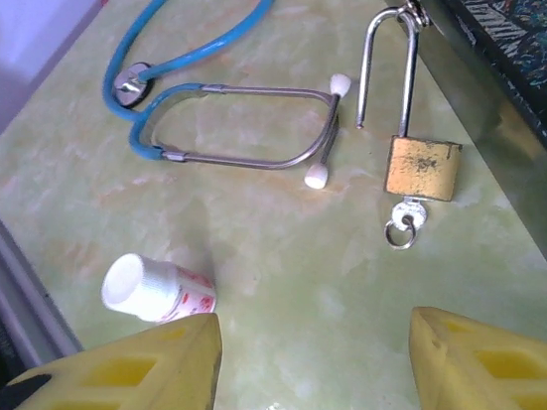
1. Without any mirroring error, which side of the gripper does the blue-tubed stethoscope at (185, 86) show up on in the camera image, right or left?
Left
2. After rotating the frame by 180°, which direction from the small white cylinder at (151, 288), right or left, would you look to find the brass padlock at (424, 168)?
Left
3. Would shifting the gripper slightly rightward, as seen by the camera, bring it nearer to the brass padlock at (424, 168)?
Yes
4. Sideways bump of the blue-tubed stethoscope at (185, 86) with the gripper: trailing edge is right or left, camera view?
Right
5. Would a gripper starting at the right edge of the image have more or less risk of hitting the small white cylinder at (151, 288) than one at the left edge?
Less
